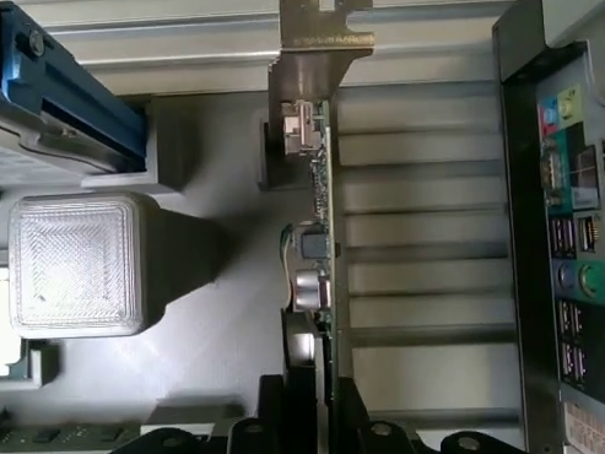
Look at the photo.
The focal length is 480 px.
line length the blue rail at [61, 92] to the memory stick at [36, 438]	6.5 in.
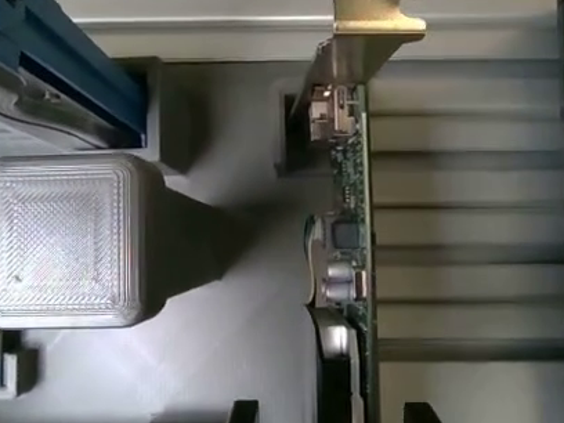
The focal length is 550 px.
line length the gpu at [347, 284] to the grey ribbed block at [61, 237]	3.4 in.
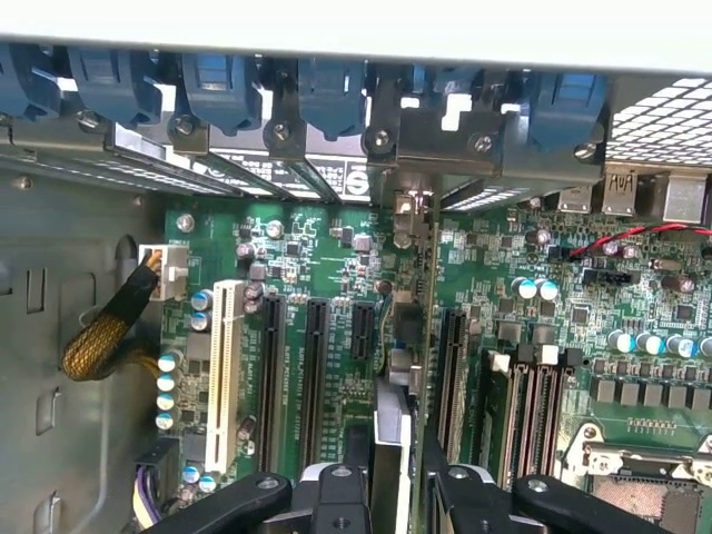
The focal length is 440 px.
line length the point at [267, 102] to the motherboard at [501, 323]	5.9 in.
